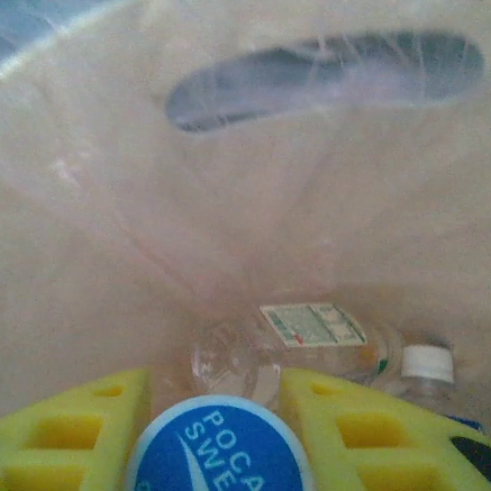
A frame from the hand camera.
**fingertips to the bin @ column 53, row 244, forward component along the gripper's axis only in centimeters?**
4.8 cm or so.

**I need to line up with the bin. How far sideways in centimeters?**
4.9 cm left or so.

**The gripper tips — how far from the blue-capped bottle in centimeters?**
Distance is 2.6 cm.

